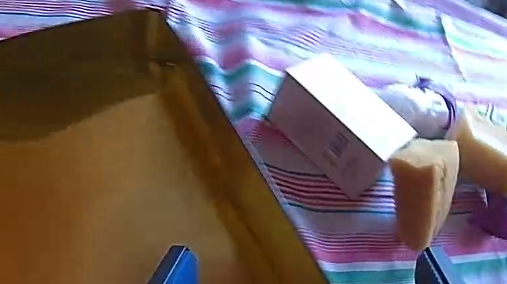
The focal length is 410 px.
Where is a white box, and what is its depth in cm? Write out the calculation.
Pixel: (323, 109)
Endpoints: (285, 73), (384, 165)
Span in the image = √((384 - 285)² + (165 - 73)²) = 135 px
Real span ≈ 9.4 cm
Distance from the camera = focal length · real span / span in the image = 410 · 9.4 / 135 = 28.5 cm
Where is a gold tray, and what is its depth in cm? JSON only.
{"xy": [22, 181], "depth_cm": 22.5}
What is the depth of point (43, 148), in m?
0.245
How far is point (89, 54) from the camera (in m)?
0.283
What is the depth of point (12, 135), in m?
0.241
